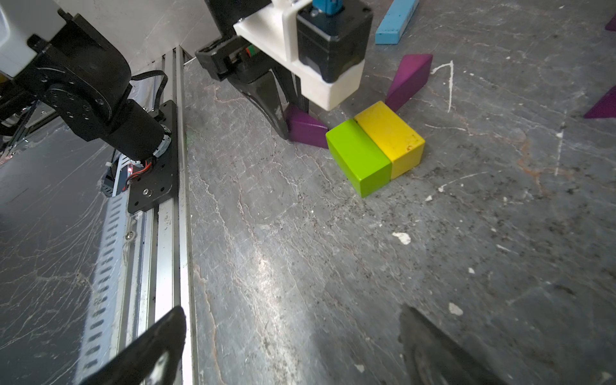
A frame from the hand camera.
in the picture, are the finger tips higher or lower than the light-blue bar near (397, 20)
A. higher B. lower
B
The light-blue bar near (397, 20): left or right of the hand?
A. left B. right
B
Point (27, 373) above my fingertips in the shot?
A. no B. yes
A
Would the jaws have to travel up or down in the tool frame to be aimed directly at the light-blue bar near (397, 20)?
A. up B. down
A
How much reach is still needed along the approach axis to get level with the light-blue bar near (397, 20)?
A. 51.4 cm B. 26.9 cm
B
